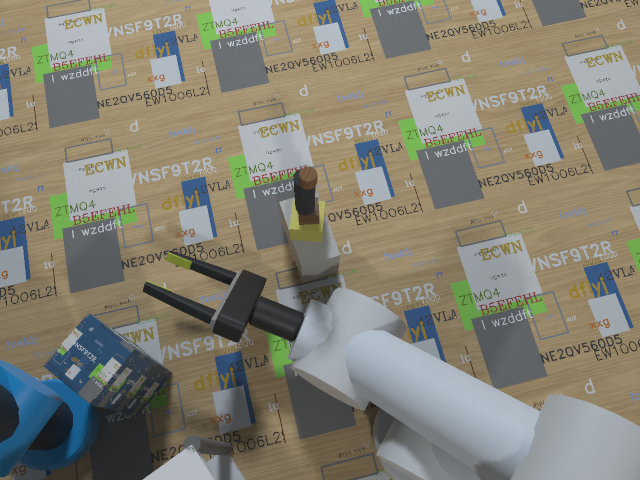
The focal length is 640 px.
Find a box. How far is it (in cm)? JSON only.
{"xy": [107, 368], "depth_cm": 70.2}
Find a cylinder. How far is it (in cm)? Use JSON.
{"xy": [308, 177], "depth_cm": 71.2}
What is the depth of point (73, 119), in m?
1.030
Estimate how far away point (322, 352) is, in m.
0.795
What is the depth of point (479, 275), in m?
0.951
